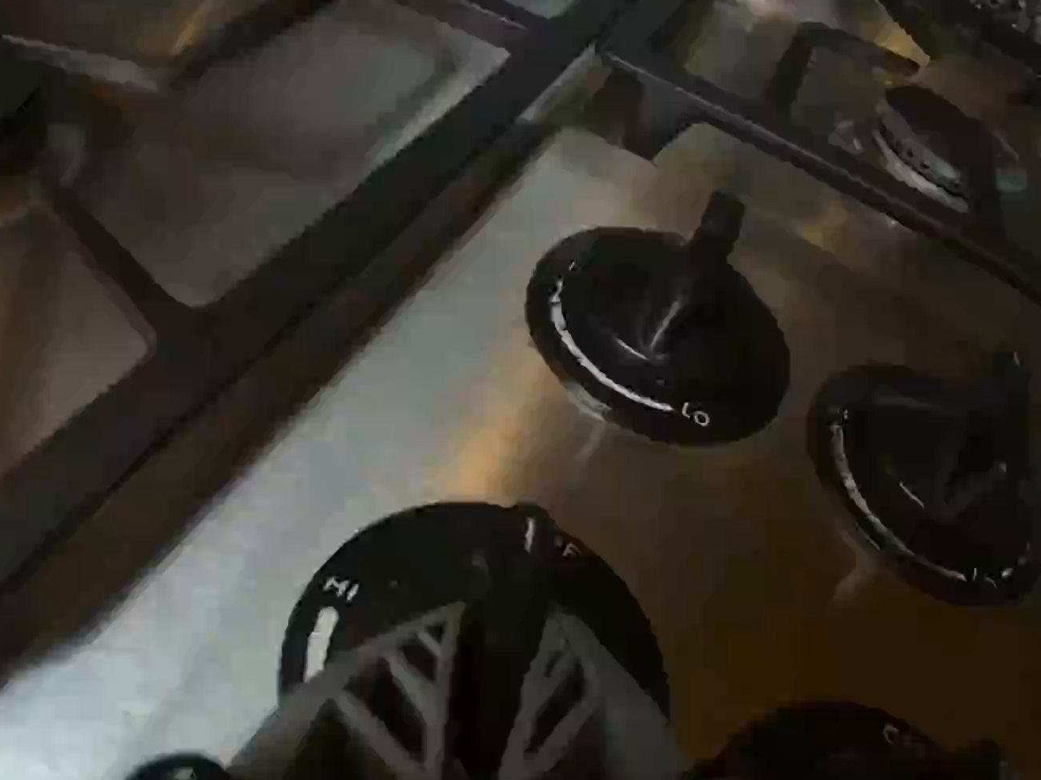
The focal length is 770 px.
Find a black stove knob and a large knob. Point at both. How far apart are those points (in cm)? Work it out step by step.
Black stove knob: pixel (646, 321), depth ≈ 17.3 cm
Large knob: pixel (922, 458), depth ≈ 17.0 cm
Offset in the image plane ≈ 7.1 cm
Depth offset = 17.3 - 17.0 = 0.3 cm
Distance = √(offset in the image plane² + depth offset²) = √(7.1² + 0.3²) = 7.1 cm
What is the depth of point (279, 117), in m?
0.244
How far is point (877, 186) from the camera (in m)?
0.213
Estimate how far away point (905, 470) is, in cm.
16.8
